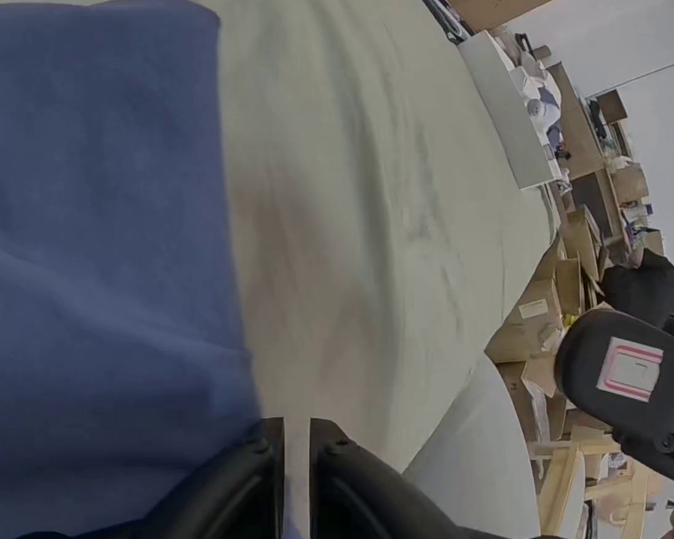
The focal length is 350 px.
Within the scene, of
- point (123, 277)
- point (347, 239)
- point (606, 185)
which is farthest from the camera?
point (606, 185)

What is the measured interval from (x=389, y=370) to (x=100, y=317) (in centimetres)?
14.1

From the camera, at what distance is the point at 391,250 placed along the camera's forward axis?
0.651 feet

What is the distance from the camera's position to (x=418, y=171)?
0.250 metres

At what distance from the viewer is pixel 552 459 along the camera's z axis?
2.814ft

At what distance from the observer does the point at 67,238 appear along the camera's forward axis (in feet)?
0.262

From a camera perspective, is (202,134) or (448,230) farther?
(448,230)

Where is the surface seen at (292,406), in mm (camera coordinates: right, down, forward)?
(-17, 55, 133)

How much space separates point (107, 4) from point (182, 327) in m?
0.134

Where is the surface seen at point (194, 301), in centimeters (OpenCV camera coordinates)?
(-4.8, 1.1, 11.1)

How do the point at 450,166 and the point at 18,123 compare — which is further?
the point at 450,166

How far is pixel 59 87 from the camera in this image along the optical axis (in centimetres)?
7.8

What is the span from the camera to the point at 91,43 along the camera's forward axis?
0.087 meters

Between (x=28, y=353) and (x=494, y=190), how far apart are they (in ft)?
1.480

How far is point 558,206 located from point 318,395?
3.575ft

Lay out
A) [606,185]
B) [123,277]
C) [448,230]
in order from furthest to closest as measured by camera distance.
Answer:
[606,185], [448,230], [123,277]

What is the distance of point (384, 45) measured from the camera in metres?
0.274

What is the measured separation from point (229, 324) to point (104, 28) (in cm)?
12.3

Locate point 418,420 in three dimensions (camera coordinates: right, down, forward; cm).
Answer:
(5.1, 9.1, 19.8)

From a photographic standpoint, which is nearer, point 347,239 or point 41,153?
point 41,153

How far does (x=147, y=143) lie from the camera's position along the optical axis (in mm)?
101

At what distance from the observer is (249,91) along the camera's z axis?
0.145 metres

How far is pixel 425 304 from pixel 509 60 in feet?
2.156
